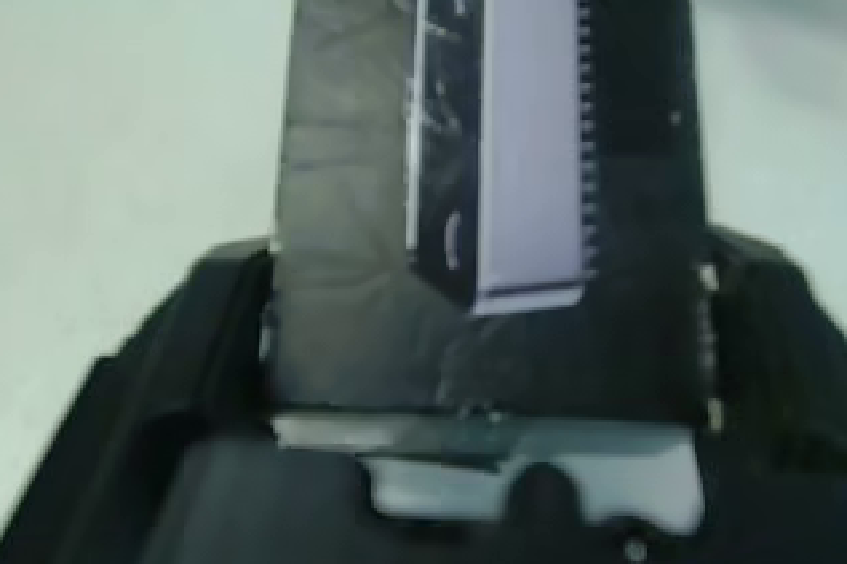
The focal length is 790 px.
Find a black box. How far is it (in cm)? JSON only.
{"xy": [492, 185], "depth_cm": 10.1}
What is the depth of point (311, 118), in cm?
10.4
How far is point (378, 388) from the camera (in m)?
0.093
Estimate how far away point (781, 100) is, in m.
0.282
